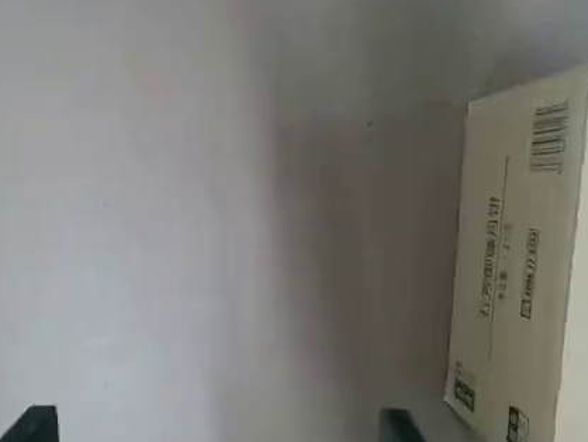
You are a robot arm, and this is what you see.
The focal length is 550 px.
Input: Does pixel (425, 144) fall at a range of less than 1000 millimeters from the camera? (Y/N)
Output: Y.
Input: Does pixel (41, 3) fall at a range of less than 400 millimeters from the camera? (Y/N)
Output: N.
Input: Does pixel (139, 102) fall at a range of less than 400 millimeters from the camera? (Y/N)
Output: N.
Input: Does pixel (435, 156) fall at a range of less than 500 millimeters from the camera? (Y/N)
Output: N.
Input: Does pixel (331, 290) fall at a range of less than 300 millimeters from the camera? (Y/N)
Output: N.
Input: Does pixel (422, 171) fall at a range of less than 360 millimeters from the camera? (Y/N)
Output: N.
